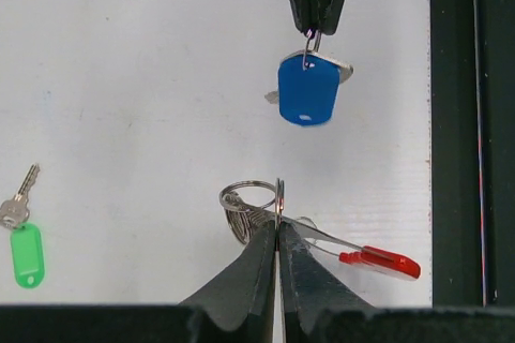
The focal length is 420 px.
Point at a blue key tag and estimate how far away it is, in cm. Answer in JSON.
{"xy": [308, 86], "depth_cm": 14.2}
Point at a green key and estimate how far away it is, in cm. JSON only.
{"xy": [26, 238], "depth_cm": 30.9}
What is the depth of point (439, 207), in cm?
28.5
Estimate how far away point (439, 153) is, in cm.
29.3
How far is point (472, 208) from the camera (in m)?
0.282
